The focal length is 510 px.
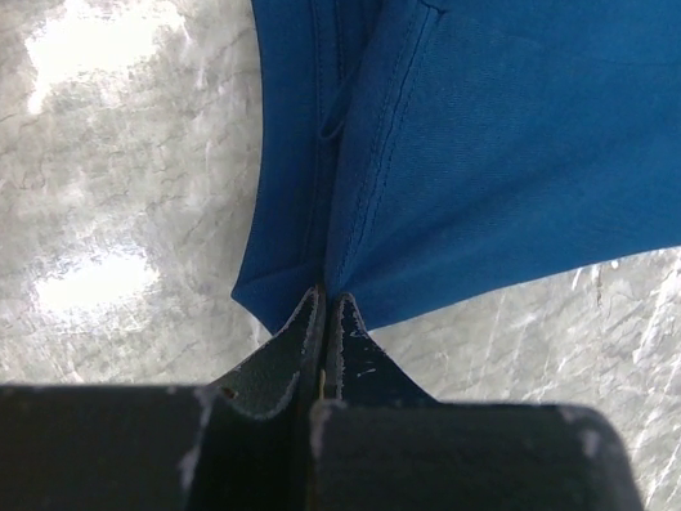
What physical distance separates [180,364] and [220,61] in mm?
108

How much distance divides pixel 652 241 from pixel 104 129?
22.4cm

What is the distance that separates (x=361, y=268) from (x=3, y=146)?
0.12 meters

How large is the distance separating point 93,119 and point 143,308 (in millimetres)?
65

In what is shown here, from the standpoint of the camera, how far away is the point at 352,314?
12.1 cm

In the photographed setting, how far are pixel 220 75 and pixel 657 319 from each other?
227 mm

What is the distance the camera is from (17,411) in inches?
1.33

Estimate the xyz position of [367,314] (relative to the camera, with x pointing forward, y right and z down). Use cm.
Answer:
(18.9, 1.0, 2.2)

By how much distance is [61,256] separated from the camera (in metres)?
0.16

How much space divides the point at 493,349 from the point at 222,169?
0.456 ft

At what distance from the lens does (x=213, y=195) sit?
169 mm

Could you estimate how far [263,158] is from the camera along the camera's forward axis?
6.57 inches

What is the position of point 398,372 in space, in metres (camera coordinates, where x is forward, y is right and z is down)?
(0.088, 0.010, 0.020)

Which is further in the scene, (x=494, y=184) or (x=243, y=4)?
(x=494, y=184)

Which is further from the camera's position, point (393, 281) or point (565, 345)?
point (565, 345)

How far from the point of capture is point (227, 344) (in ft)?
0.62

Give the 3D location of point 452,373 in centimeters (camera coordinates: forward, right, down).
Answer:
(22.0, 4.9, 5.2)

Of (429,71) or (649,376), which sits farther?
(649,376)

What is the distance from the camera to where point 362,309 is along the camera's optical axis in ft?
0.61

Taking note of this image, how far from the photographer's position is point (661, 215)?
0.708ft

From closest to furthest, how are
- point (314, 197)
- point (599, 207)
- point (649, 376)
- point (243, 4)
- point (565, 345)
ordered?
point (243, 4) → point (314, 197) → point (599, 207) → point (565, 345) → point (649, 376)

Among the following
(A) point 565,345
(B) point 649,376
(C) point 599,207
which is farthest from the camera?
(B) point 649,376

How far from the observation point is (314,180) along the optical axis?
0.569 feet
